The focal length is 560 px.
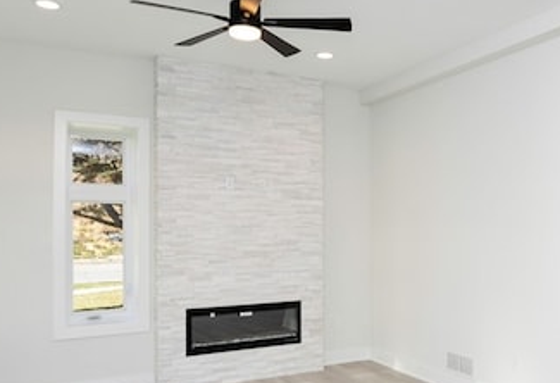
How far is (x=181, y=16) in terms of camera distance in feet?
14.1

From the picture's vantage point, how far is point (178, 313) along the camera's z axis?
5102 mm

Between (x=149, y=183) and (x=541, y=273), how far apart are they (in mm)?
3460

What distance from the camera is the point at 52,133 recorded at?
16.7ft

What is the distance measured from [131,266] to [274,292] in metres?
1.34

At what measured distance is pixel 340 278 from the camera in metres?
5.98

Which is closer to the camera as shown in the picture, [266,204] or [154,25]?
[154,25]

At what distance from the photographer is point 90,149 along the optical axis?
5391 mm

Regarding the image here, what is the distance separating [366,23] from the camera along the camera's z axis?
422 centimetres

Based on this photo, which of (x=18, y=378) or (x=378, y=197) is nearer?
(x=18, y=378)

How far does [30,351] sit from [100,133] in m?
1.98

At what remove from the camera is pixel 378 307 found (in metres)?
5.96

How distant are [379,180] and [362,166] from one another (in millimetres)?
278

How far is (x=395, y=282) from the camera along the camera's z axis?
5688mm

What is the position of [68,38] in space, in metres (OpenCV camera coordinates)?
(-1.64, -1.17, 4.90)

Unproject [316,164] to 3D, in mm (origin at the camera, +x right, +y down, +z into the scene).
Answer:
(391, -258, 5793)

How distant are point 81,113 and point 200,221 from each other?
4.38ft

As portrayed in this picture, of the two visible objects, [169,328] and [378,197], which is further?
[378,197]

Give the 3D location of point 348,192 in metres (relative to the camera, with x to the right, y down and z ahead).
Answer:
(0.78, 0.02, 6.14)

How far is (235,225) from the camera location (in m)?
5.39

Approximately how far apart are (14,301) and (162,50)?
2.41 metres
